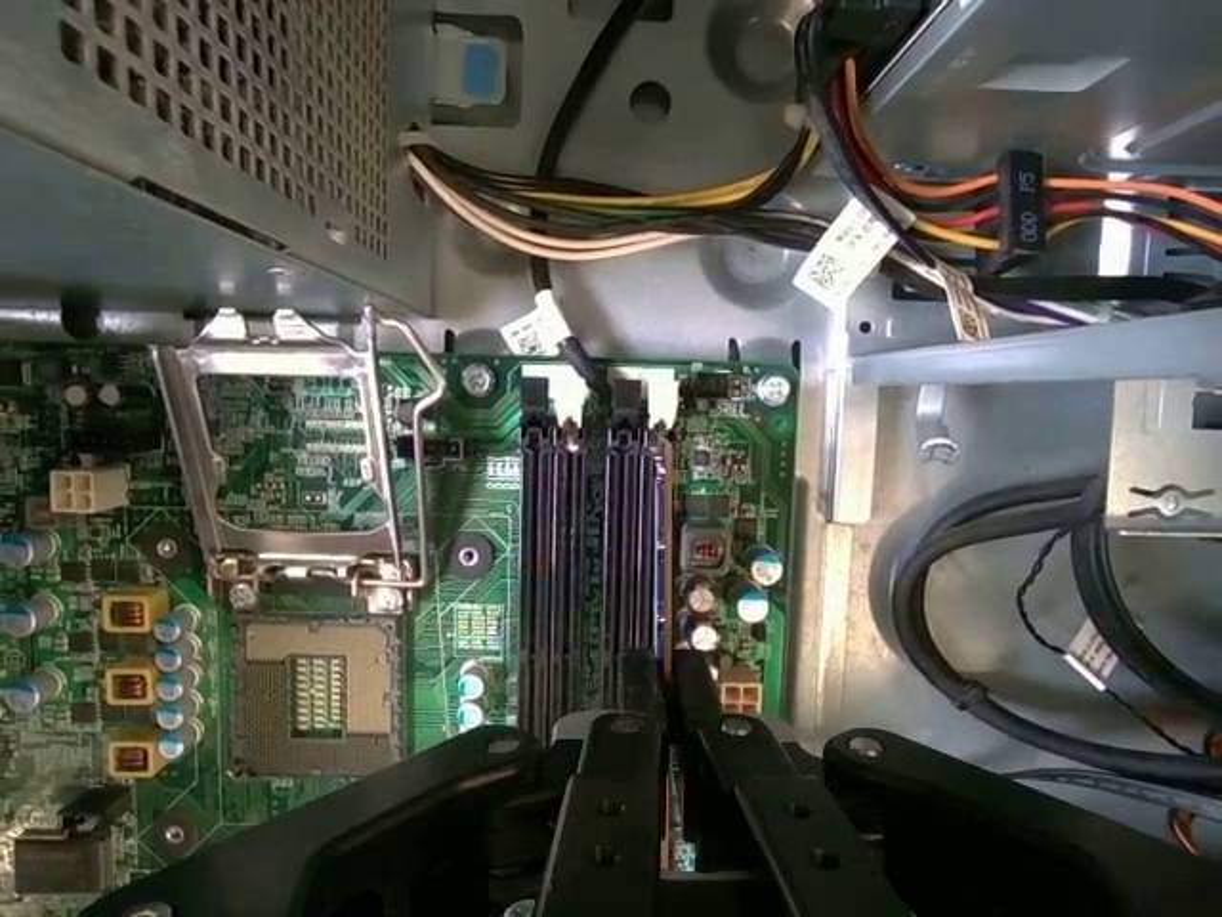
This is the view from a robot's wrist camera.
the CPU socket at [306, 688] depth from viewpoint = 188 millimeters
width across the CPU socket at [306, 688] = 40 millimeters
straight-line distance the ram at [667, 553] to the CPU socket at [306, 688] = 98 millimeters
